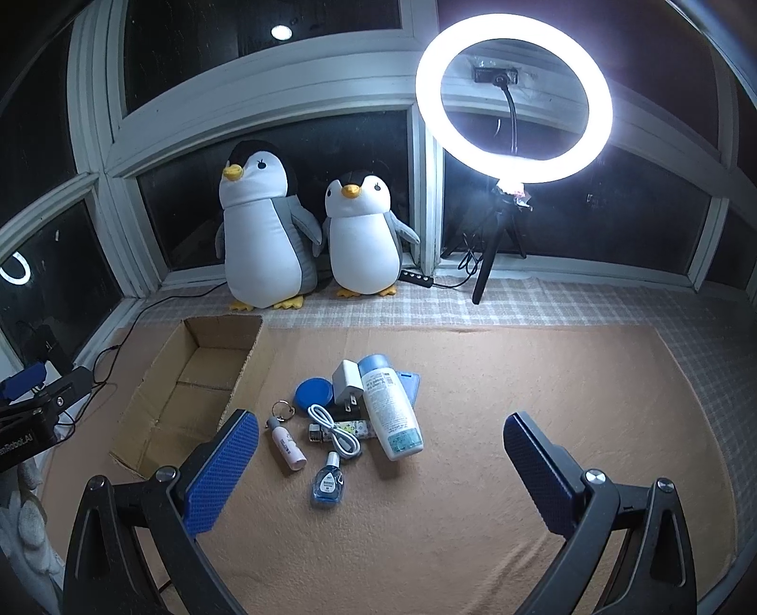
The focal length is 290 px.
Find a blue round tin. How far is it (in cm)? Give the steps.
Position in the image: (312, 393)
Endpoints: (293, 400), (332, 388)
Span in the image = sqrt((332 - 293)^2 + (400 - 388)^2) = 41 px
Physical span: about 5.1 cm
Distance = focal length * physical span / span in the image = 290 * 5.1 / 41 = 36.1 cm
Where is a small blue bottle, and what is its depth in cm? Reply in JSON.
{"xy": [327, 487], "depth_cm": 25.2}
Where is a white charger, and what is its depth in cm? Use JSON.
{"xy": [348, 381], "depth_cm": 32.8}
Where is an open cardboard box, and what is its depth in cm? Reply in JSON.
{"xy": [156, 402], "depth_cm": 32.5}
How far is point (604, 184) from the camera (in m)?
0.425
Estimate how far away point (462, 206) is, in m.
0.491
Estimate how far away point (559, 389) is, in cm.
33.6
